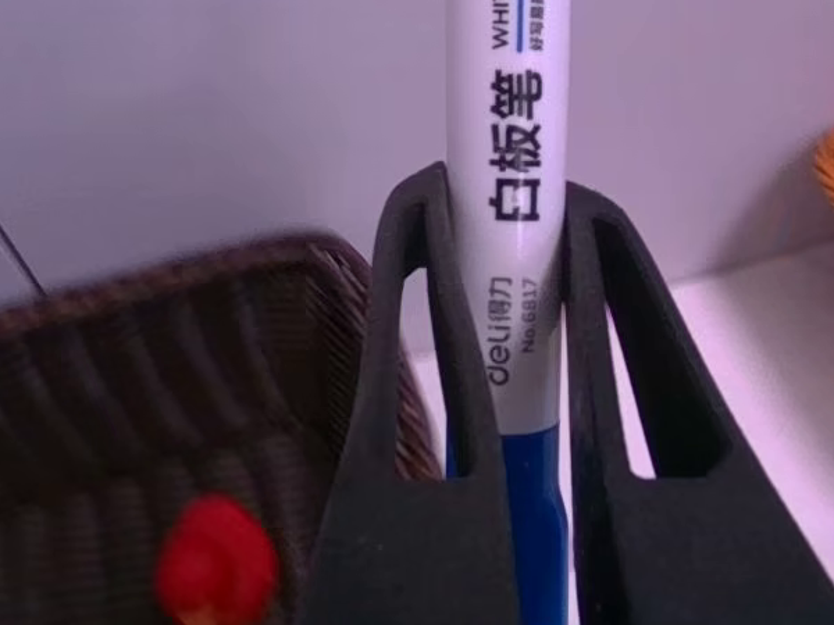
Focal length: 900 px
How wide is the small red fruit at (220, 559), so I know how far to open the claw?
5.0 centimeters
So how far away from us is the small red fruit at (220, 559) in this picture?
34.6 centimeters
